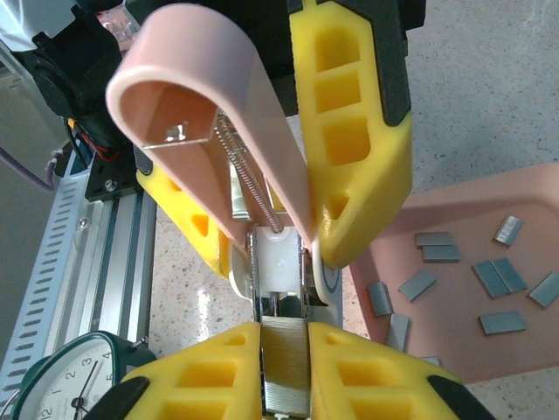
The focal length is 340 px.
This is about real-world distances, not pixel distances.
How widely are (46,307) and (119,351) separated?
0.492ft

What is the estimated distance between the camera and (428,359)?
231 mm

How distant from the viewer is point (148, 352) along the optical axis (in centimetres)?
26.7

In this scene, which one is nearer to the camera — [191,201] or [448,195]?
[191,201]

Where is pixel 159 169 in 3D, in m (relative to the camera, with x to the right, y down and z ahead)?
(-0.034, -0.012, 0.095)

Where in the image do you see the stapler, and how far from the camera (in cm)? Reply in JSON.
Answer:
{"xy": [210, 96], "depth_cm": 4.9}

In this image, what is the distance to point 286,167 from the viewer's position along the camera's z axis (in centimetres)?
6.9

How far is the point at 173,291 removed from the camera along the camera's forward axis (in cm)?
30.7

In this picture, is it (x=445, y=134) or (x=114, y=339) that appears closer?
(x=114, y=339)

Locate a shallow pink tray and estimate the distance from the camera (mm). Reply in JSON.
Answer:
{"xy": [454, 342], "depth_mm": 234}

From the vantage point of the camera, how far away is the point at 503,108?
34.6 cm

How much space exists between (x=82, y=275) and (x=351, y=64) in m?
0.350

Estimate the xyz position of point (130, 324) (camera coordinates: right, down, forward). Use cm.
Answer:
(-13.2, 9.7, 29.8)

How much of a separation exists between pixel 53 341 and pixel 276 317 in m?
0.304

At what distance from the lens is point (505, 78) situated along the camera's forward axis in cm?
36.8

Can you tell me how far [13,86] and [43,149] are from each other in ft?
0.647

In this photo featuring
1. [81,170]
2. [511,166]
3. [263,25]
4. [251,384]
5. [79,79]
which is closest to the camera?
[251,384]

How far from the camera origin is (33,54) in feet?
1.019

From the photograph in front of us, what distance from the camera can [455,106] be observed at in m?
0.361
